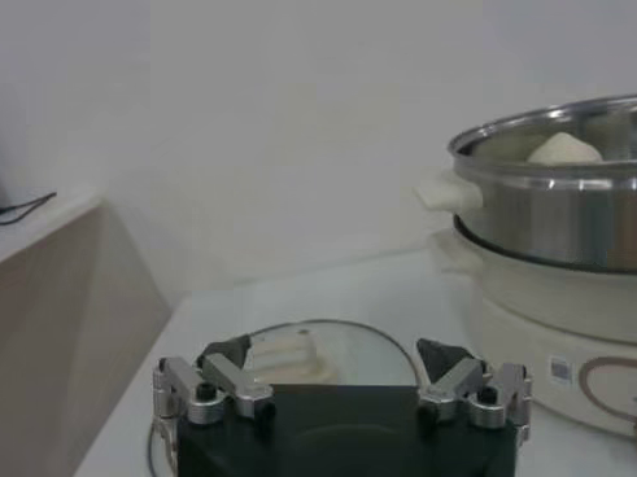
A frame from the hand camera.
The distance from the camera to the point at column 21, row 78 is 0.635 meters.
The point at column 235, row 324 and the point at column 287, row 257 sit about 0.161 meters from each other.
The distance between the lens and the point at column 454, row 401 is 0.149 meters.
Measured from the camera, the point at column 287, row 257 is 0.727 meters away.
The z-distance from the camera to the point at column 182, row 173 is 0.681 meters.
